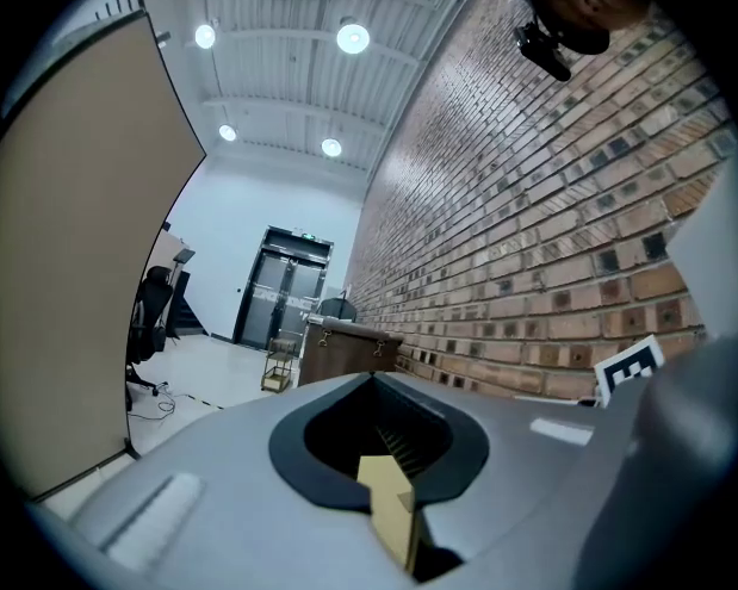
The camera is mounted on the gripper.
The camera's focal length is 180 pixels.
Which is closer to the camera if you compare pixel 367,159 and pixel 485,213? Pixel 485,213.
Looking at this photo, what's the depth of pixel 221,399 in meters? 1.4 metres.
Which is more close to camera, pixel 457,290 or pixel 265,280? Pixel 457,290.
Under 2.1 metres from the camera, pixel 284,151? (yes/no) No.
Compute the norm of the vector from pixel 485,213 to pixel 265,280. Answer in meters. 4.7 metres.
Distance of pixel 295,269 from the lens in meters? 4.4 metres.
